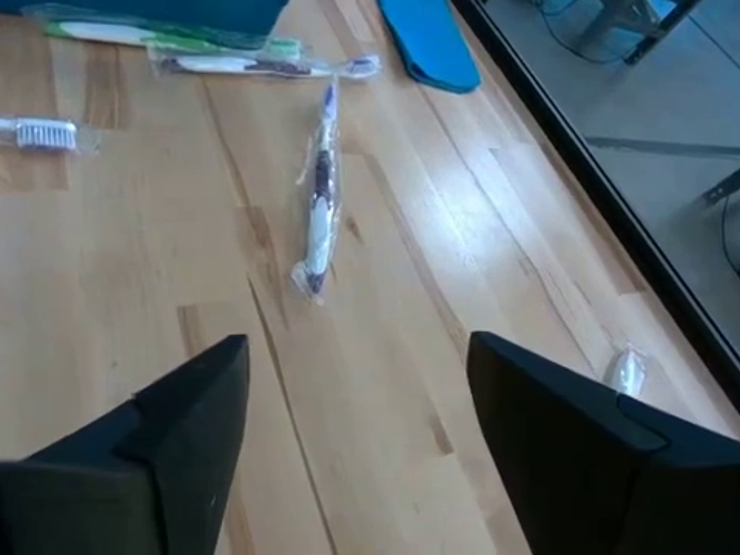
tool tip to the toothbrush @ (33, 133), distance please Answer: About 10.2 inches.
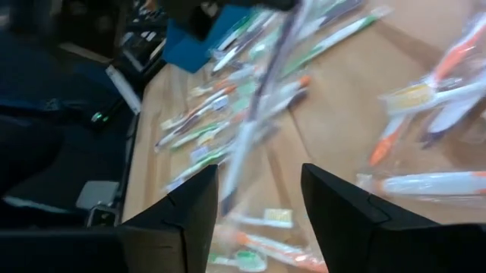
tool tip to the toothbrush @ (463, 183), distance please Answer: About 5.2 inches.
